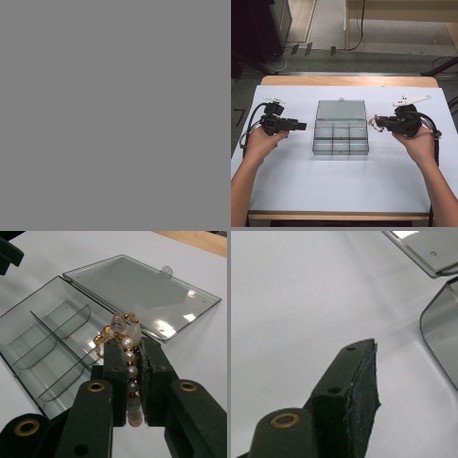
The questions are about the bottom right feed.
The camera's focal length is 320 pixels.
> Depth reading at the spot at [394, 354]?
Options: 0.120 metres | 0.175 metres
0.175 metres
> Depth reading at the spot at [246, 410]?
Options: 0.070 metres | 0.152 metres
0.152 metres
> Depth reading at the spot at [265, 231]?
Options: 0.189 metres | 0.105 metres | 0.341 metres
0.189 metres
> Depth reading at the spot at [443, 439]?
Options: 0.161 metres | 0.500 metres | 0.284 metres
0.161 metres
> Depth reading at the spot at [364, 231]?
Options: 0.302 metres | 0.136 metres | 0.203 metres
0.203 metres
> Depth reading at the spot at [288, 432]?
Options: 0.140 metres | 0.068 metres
0.068 metres
